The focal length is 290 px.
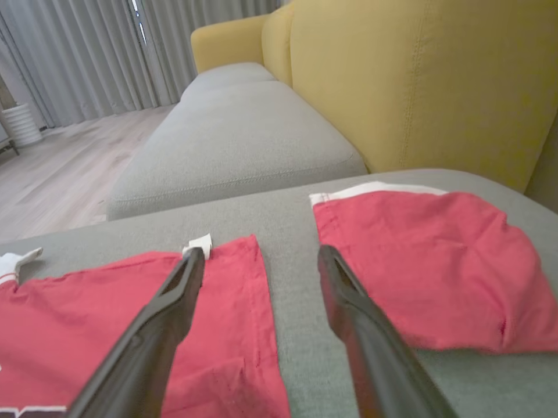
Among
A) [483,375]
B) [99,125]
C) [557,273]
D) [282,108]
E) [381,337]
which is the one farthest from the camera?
[99,125]

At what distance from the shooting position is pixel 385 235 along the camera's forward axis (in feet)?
0.77

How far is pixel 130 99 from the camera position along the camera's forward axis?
3.28 meters

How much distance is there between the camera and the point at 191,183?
0.56 meters

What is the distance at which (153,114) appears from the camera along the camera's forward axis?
9.792 ft

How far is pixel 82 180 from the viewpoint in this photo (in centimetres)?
160.3

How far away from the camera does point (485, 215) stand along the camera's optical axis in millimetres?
249

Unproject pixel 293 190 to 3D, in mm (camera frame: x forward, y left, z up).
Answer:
(427, -21, 26)

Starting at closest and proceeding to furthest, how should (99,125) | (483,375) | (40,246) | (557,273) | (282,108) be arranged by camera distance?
(483,375) → (557,273) → (40,246) → (282,108) → (99,125)

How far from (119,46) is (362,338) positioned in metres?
3.84

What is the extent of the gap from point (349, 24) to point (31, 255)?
0.72 m

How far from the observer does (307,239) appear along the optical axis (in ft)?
0.97

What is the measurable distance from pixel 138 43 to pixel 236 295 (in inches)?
143.90

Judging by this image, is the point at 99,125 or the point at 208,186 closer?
the point at 208,186

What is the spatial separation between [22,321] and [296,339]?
0.767 feet

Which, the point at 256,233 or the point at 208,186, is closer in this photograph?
the point at 256,233

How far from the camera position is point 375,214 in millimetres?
251

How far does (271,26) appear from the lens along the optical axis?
71.72 inches

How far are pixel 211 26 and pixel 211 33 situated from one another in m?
0.09

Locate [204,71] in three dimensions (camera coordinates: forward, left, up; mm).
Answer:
(2390, 615, 1125)

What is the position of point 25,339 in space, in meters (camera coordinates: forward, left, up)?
(0.204, 0.204, -0.105)

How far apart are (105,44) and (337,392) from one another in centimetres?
386.5

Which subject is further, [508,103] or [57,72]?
[57,72]
